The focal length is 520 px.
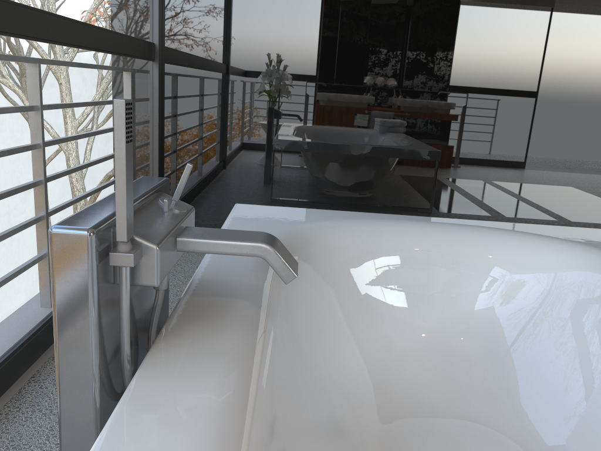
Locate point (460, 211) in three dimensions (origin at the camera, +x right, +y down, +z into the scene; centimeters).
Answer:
(93, -5, 302)

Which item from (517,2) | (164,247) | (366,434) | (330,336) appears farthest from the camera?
(517,2)

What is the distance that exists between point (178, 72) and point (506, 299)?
207cm

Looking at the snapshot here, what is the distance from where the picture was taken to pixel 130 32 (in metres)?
5.37

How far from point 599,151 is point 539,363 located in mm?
1907

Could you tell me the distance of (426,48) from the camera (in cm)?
280

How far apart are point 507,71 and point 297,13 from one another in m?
1.17

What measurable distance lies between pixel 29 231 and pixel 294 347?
201cm

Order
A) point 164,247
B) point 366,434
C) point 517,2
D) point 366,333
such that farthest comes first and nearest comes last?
point 517,2 > point 366,333 > point 366,434 > point 164,247

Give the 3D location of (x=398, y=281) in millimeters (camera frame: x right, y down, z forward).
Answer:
(312, 194, 1653)

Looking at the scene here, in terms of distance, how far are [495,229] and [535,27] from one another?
5.28 feet

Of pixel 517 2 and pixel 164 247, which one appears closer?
pixel 164 247

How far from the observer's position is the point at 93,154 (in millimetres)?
3277

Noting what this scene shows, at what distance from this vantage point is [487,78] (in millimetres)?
2837

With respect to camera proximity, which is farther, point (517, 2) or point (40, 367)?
point (517, 2)

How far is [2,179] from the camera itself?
2.46m

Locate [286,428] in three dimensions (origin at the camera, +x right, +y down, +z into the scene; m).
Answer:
(-0.02, 0.34, 0.86)

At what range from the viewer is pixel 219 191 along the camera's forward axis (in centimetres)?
300

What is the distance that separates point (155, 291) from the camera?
998 millimetres

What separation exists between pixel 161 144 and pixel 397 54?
4.57ft

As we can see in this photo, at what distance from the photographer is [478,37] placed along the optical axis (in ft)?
9.13

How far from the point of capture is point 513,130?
2.90 m

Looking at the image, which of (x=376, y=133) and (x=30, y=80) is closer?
(x=376, y=133)
